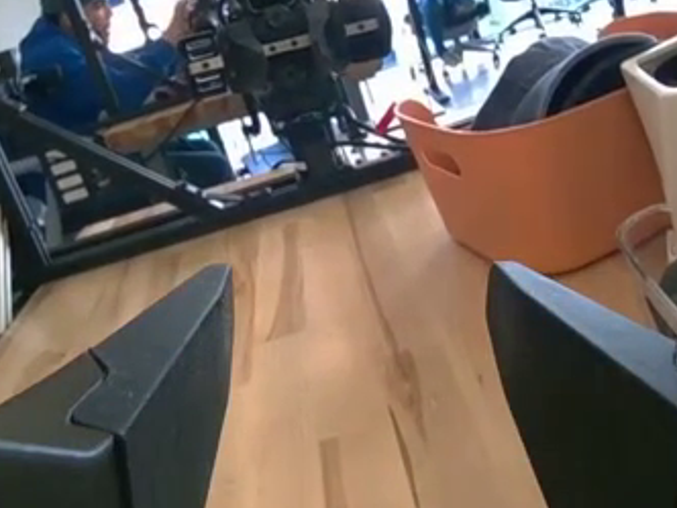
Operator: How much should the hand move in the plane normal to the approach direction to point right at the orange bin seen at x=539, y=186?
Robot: right by 0.142 m and down by 0.098 m
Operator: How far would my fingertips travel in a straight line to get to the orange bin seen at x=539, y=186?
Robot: ~0.367 m
